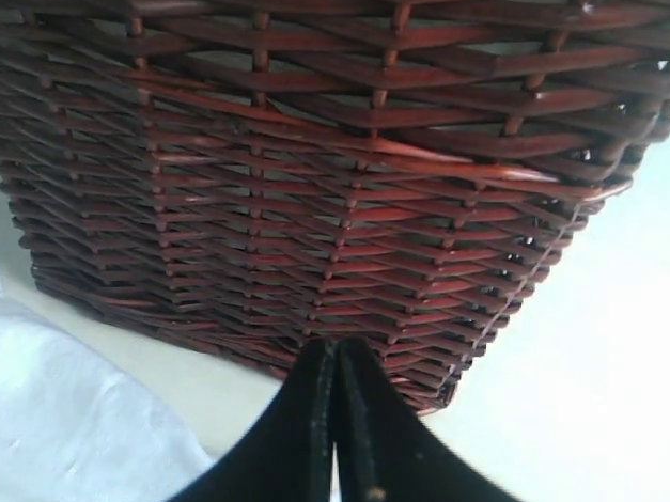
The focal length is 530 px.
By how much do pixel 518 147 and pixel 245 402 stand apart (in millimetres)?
230

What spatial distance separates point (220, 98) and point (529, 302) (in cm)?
32.1

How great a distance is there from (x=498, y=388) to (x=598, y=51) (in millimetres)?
268

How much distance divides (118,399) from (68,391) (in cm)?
2.8

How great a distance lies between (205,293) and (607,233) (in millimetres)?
374

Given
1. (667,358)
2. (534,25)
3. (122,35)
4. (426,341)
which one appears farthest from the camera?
(667,358)

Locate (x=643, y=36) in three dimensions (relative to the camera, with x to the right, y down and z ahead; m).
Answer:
(0.085, -0.059, 0.145)

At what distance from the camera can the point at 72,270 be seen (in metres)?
0.314

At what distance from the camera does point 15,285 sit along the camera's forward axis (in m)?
0.349

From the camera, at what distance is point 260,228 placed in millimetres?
238

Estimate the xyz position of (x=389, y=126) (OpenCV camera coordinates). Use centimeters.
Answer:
(1.9, -4.3, 18.1)

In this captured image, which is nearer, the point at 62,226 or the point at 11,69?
the point at 11,69

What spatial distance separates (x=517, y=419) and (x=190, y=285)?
0.230 m

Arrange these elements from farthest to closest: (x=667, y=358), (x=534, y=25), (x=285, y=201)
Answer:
(x=667, y=358) → (x=285, y=201) → (x=534, y=25)

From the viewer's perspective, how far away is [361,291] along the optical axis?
0.258m

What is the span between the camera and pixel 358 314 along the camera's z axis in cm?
27.6

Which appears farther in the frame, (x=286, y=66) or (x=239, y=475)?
(x=286, y=66)

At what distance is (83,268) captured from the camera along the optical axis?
0.995ft

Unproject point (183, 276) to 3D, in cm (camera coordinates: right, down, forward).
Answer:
(-8.3, 1.4, 28.8)

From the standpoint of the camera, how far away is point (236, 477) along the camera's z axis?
2.65 inches

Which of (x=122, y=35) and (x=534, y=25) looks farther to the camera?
(x=122, y=35)

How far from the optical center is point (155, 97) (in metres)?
0.196

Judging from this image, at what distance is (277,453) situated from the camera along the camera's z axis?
0.242 ft
